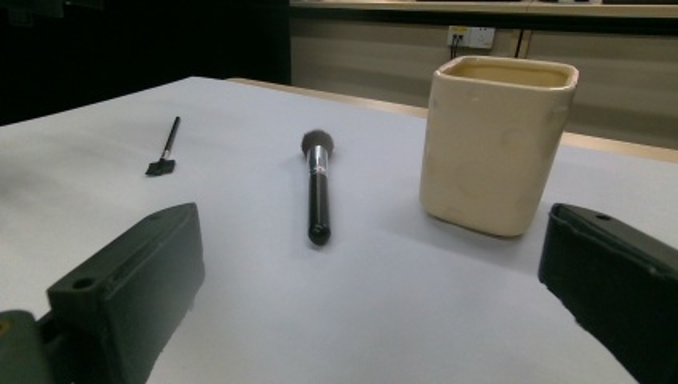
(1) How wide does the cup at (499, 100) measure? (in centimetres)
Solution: 7.8 cm
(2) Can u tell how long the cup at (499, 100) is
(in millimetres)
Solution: 130 mm
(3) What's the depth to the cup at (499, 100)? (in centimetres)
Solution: 20.1 cm
